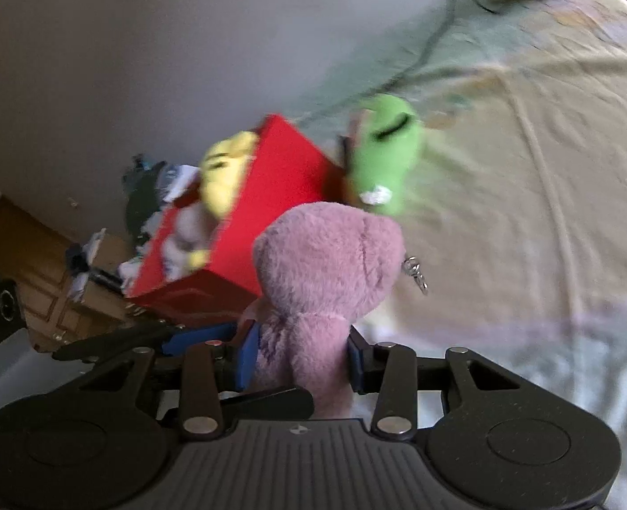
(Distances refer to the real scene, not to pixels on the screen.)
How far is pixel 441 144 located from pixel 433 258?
12.7 cm

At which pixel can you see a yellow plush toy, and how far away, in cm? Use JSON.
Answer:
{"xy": [224, 169], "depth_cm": 28.4}

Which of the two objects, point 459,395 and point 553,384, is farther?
point 553,384

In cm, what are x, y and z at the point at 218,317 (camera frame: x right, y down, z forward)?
(-10.4, 6.8, 34.7)

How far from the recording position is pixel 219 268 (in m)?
0.248

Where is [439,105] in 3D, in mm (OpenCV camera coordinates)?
(144, -168, 328)

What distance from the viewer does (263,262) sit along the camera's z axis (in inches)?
5.29

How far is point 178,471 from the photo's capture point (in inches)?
1.68

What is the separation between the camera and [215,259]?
246 mm

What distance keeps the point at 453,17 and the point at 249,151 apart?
0.416m

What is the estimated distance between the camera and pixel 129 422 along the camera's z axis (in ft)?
0.167

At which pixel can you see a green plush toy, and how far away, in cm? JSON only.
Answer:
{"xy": [384, 151], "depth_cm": 28.2}

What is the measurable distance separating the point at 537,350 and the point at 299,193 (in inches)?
10.01

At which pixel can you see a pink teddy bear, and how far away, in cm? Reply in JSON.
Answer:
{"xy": [326, 271], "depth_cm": 12.6}

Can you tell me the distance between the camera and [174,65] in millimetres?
688

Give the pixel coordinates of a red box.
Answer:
(273, 209)

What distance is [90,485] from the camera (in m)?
0.034

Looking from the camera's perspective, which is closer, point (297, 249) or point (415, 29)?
point (297, 249)

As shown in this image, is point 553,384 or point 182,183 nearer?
point 553,384

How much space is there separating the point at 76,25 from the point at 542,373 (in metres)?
1.116

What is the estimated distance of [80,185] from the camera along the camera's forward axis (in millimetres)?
1256

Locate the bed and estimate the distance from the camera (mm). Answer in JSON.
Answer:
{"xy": [521, 182], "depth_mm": 214}
